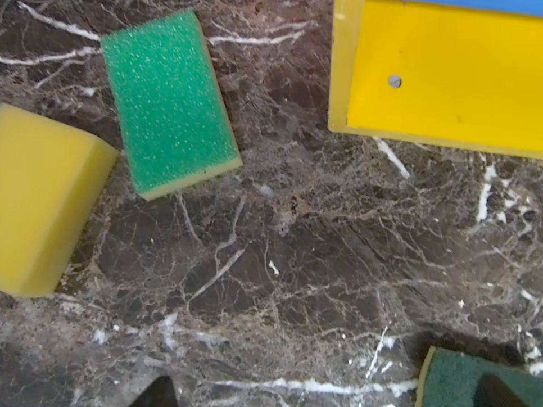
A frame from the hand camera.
To guide a person at the camera from the bright green sponge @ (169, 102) to the yellow foam block @ (4, 234), do I say go left or right?
(A) right (B) left
(B)
Suppose a robot drags the bright green sponge a little to the left. Relative to the image, is that toward the centre or away from the centre?
(A) toward the centre (B) away from the centre
(B)
Sweeping a ruler's edge top-to-bottom across the picture, which object does it meet first, the yellow foam block @ (4, 234) or the bright green sponge?
(A) the yellow foam block (B) the bright green sponge
(B)
Is the yellow foam block @ (4, 234) in the direction the gripper goes when it moves left in the camera image?
(A) yes (B) no
(A)
If the robot collected items in top-down order as shown in the photo, which of the bright green sponge or the yellow foam block @ (4, 234) would be collected earlier?
(A) the yellow foam block (B) the bright green sponge
(B)
